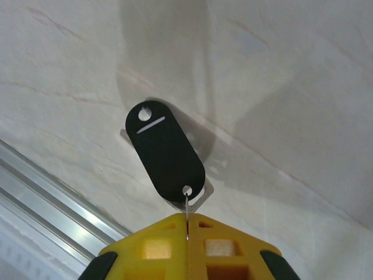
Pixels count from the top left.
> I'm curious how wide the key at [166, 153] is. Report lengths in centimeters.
about 2.2 cm
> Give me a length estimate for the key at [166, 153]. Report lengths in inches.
about 1.9 in
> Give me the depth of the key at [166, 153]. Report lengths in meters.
about 0.096 m
